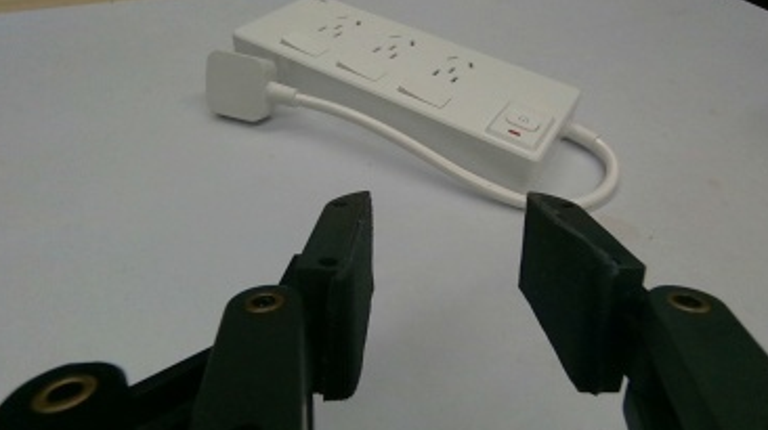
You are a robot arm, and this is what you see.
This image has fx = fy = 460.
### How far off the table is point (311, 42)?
1.0 in

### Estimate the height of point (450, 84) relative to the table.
1.0 in

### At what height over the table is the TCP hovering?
3.4 in

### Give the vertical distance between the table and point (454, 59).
1.0 in

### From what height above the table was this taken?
6.7 in

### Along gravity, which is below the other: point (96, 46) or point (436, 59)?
point (96, 46)

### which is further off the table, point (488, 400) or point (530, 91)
point (530, 91)

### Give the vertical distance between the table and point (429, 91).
1.0 in

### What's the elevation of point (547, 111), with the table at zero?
1.0 in

